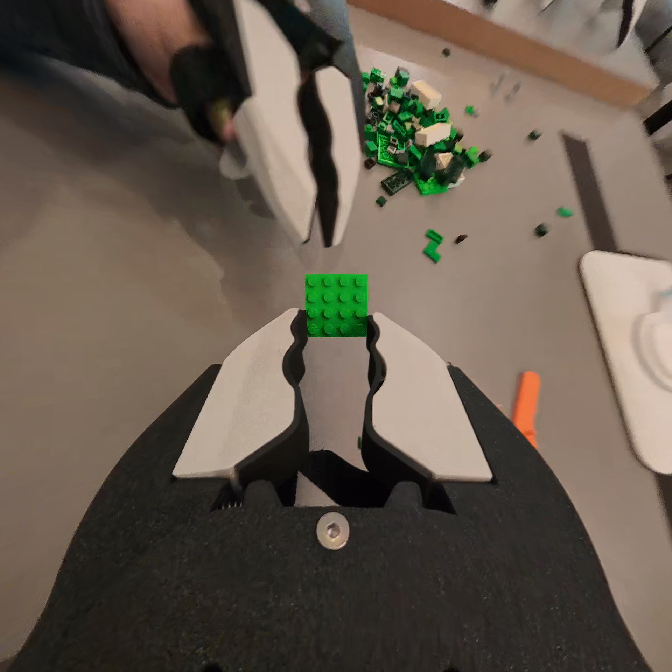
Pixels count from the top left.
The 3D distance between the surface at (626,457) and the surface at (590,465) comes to 4.5 centimeters.
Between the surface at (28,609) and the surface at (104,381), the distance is 10.6 centimeters.
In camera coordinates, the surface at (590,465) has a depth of 24.0 centimeters.
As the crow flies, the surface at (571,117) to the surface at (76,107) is 56.3 centimeters.
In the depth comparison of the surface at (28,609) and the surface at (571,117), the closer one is the surface at (28,609).
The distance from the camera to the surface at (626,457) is 25.2 centimeters.
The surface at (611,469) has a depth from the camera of 24.4 centimeters.
